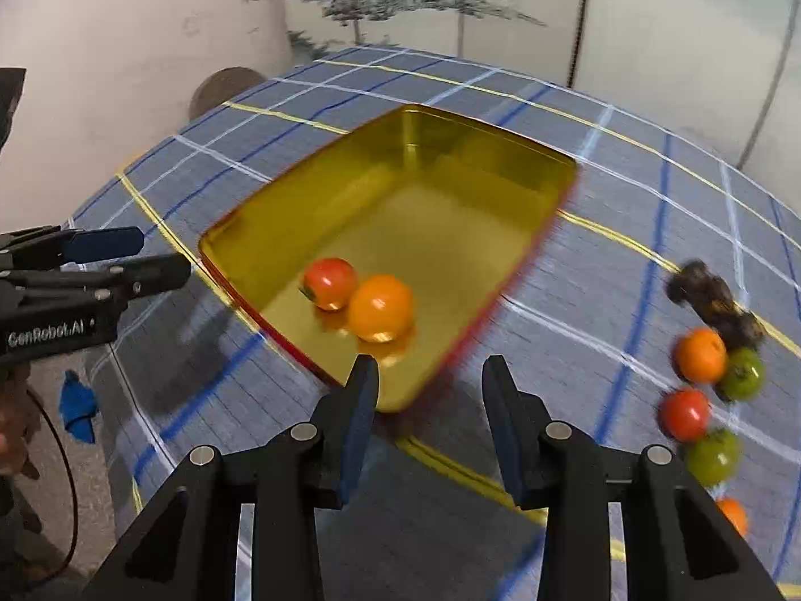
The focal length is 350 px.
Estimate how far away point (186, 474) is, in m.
0.054
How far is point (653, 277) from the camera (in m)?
0.235
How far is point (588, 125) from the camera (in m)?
0.400
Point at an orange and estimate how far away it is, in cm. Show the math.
Position in the image: (382, 301)
Endpoints: (380, 275), (380, 341)
Size in the image = 341 - 275 = 66 px
Physical size ≈ 3.7 cm
Distance = focal length * physical size / size in the image = 350 * 3.7 / 66 = 19.6 cm
